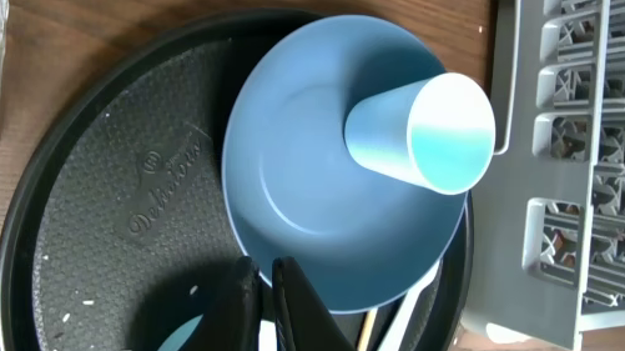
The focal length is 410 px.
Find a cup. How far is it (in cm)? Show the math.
Location: (427, 126)
Edge pixels: (358, 103), (493, 148)
Apparent size = √((493 − 358)² + (148 − 103)²) = 142 px
Actual size ≈ 9.6 cm
Depth = focal length × actual size ÷ apparent size = 410 × 9.6 ÷ 142 = 27.7 cm
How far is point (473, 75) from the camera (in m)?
0.39
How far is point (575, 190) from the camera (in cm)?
30.4
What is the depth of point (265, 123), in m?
0.29
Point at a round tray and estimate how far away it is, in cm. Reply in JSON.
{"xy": [102, 265], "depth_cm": 25.6}
